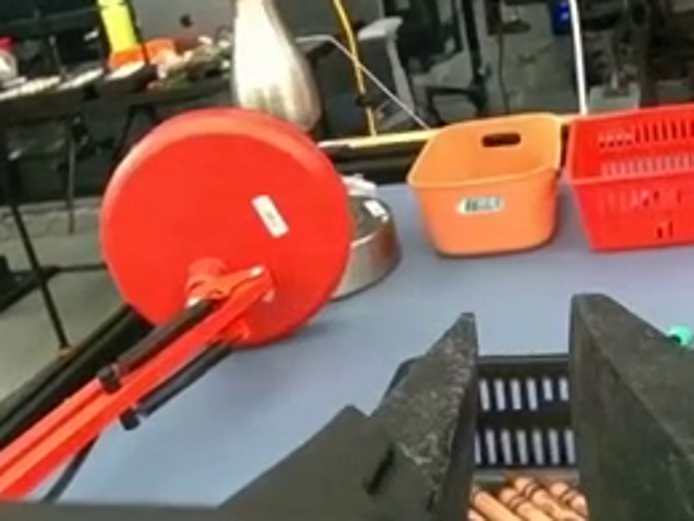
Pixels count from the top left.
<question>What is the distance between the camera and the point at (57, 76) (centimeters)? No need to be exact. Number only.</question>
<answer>225</answer>
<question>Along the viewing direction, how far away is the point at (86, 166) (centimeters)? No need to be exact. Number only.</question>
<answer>357</answer>
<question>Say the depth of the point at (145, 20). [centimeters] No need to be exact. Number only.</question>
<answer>229</answer>
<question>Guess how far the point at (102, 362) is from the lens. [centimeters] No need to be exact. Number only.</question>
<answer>55</answer>
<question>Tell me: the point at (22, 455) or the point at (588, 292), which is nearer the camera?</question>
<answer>point at (22, 455)</answer>
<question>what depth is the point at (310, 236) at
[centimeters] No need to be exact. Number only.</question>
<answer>51</answer>
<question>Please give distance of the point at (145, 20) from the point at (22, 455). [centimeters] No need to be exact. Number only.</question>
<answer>208</answer>
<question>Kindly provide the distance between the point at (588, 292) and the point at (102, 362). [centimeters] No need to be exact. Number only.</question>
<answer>30</answer>
